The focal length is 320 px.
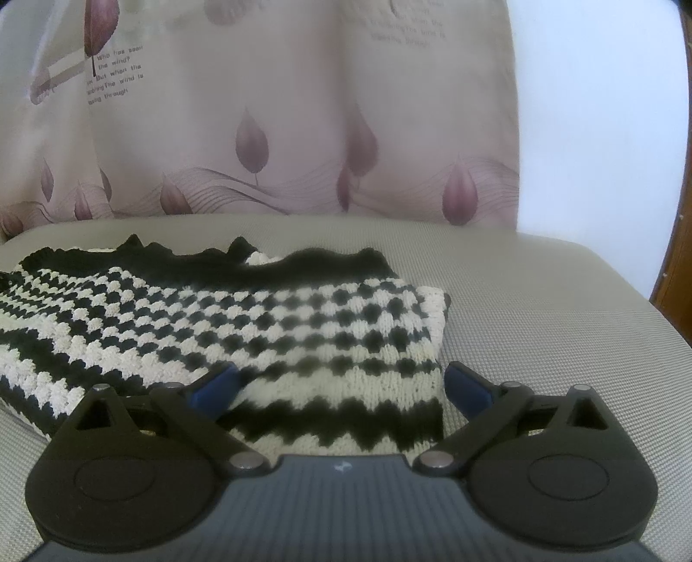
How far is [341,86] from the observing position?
1.184 feet

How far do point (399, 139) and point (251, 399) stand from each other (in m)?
0.352

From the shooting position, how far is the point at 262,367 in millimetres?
148

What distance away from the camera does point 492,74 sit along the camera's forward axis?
0.321m

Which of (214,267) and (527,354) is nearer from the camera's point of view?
(527,354)

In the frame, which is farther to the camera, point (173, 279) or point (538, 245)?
point (538, 245)

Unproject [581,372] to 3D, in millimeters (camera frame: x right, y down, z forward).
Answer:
(171, 60, 178)

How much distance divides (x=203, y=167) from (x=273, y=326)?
36.0cm

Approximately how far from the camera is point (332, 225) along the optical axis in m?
0.410

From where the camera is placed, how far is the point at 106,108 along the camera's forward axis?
1.092ft

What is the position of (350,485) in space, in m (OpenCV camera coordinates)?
(0.002, 0.036, 0.051)

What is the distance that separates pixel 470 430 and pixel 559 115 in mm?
498

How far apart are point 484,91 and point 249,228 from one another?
35.8 centimetres

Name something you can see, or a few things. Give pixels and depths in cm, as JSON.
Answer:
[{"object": "bare grey cushion", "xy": [541, 311], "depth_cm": 24.9}]

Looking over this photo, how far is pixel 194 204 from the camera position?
0.456 metres

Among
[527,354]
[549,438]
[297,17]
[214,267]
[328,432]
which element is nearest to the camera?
[549,438]

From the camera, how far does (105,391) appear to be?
0.071 meters

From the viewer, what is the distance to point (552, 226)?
17.20 inches
